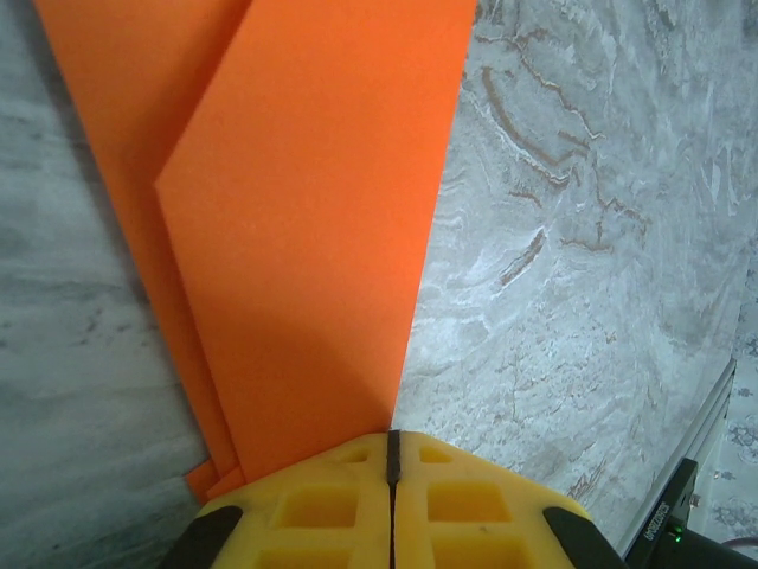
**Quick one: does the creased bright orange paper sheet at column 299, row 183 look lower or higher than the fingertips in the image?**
higher

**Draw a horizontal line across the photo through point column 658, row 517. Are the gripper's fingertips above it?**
yes

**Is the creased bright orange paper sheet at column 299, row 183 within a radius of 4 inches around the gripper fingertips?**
yes

